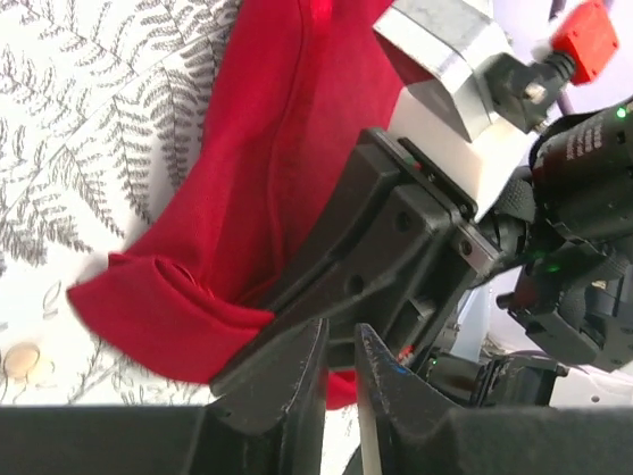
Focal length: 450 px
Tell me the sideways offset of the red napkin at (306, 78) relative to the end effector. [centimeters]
1.7cm to the left
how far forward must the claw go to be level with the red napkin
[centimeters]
about 11.5cm
